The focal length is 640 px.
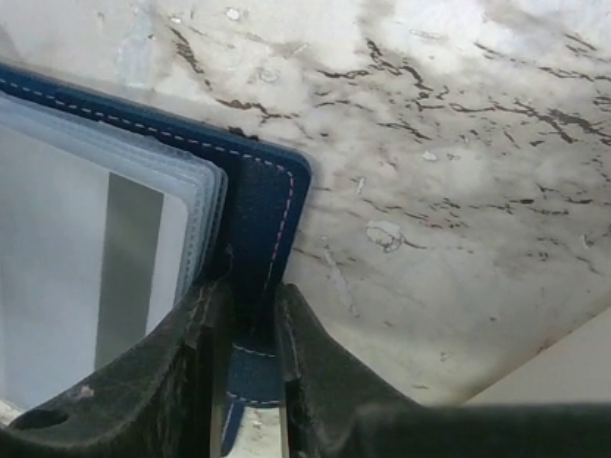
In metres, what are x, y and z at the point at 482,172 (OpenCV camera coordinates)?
(0.036, -0.012, 0.134)

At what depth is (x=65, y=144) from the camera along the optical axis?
139 millimetres

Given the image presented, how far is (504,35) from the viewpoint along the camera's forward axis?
0.119 metres

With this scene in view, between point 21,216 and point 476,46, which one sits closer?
point 476,46

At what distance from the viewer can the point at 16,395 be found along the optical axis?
7.54 inches

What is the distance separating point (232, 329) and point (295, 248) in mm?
26

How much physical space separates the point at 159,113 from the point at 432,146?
5.9 cm

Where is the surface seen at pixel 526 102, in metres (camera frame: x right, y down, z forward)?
(0.043, -0.025, 0.125)

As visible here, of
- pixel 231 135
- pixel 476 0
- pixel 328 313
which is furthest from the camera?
pixel 328 313

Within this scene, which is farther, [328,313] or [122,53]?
[328,313]

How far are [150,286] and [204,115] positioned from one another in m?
0.046

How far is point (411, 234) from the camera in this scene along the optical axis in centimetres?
14.4

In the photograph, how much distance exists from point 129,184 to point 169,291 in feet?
0.097

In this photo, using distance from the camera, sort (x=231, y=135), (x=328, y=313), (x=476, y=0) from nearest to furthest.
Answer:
1. (x=476, y=0)
2. (x=231, y=135)
3. (x=328, y=313)

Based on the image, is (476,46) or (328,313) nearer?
(476,46)

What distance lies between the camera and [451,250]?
144mm

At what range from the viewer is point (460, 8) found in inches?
4.63

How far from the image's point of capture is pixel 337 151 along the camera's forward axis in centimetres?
13.6

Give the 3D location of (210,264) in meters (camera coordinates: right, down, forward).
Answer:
(-0.023, 0.009, 0.153)

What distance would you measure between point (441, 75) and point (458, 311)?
0.058 metres

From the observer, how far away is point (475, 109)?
127 mm

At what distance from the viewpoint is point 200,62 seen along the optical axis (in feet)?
0.428

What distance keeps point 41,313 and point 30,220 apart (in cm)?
3.0
